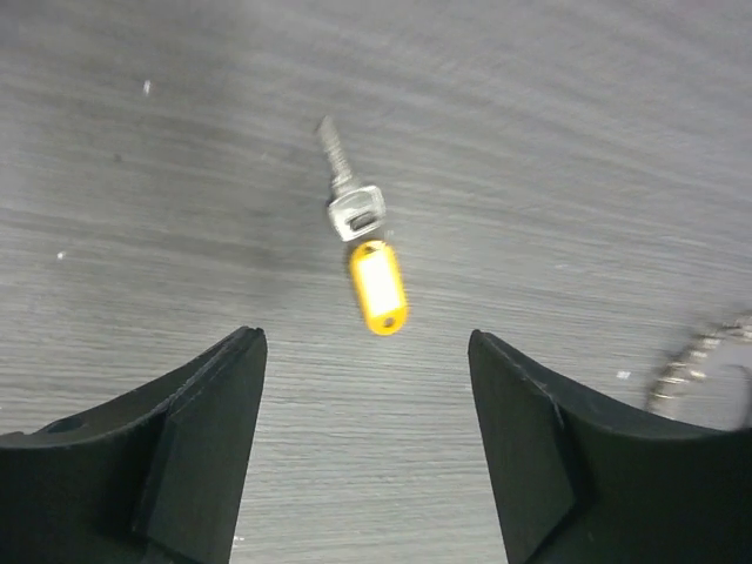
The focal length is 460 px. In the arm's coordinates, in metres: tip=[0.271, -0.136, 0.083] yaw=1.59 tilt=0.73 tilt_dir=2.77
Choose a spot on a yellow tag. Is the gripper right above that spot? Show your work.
Yellow tag: at (374, 269)
Going straight down, the gripper lands at: (318, 294)
Gap right in the picture ≈ 0.025 m
Gap up in the picture ≈ 0.012 m
Picture right, in the arm's axes = (cos(yaw), sin(yaw)) = (cos(1.59), sin(1.59)) = (-0.019, 1.000)
Picture up, in the arm's axes = (-sin(yaw), cos(yaw)) = (-1.000, -0.019)
Move = gap right · picture right + gap up · picture up = 0.025 · (-0.019, 1.000) + 0.012 · (-1.000, -0.019) = (-0.012, 0.025) m
New position = tip + move = (0.271, -0.136) + (-0.012, 0.025) = (0.259, -0.111) m
Distance to move = √((-0.012)² + 0.025²) = 0.028 m
Lined up (within 0.02 m)? 0.028 ≥ 0.02, so no
